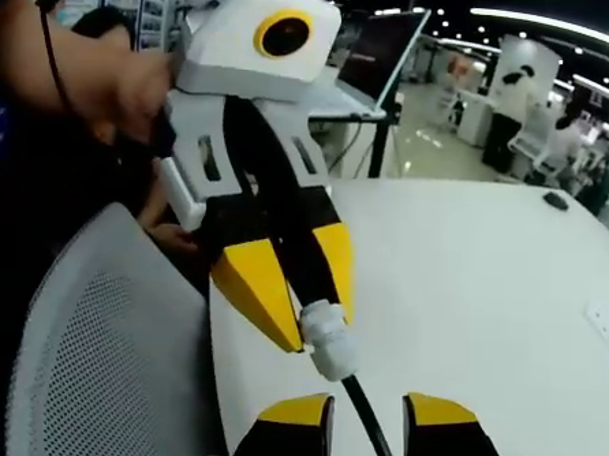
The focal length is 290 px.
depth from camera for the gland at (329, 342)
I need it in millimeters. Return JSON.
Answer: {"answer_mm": 99}
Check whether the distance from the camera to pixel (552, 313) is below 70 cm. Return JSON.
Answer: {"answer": true}
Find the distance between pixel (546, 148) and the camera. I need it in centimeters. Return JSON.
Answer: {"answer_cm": 192.6}
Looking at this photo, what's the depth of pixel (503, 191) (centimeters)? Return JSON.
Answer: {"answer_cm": 66.3}
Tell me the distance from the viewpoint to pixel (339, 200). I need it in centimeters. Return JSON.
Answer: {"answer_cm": 52.9}
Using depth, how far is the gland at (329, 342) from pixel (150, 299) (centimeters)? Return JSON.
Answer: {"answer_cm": 22.2}
